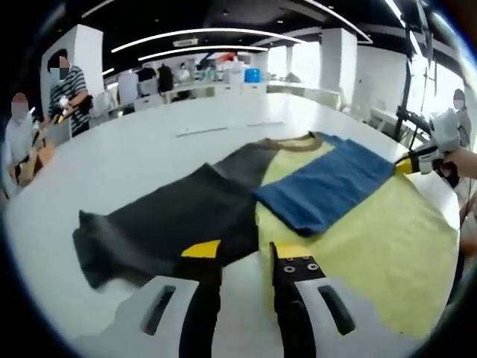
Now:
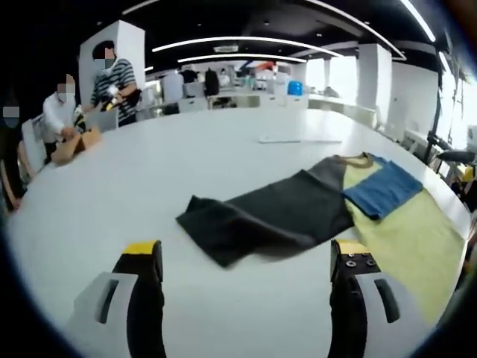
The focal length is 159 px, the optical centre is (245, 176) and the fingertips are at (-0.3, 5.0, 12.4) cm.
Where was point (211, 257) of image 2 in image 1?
[86, 278]
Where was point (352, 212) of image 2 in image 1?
[258, 229]
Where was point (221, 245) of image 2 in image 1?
[89, 265]
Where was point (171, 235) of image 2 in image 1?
[69, 253]
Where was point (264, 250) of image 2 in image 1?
[126, 276]
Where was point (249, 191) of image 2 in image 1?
[135, 199]
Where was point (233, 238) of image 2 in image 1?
[93, 259]
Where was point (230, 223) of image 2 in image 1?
[92, 242]
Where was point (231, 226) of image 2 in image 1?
[91, 246]
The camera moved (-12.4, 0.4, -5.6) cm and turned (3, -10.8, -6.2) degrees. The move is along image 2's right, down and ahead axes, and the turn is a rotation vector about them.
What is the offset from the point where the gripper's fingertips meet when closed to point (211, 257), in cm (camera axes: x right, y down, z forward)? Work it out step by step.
Same point in image 1: (86, 278)
Lens distortion: too large to triangulate
Depth ≈ 15.9 cm
Right of the camera ≈ -3.8 cm
Down from the camera ≈ 9.0 cm
Offset = (right, down, depth) - fingertips = (-3.8, 9.0, 15.9) - (-0.3, 5.0, 12.4) = (-3.5, 4.0, 3.5) cm
Between the fingers? no
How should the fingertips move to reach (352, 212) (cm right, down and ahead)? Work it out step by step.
Same point in image 1: (258, 229)
Lens distortion: too large to triangulate
Depth ≈ 19.4 cm
Right of the camera ≈ 16.0 cm
Down from the camera ≈ 5.4 cm
Offset = (right, down, depth) - fingertips = (16.0, 5.4, 19.4) - (-0.3, 5.0, 12.4) = (16.3, 0.4, 7.0) cm
Between the fingers? no
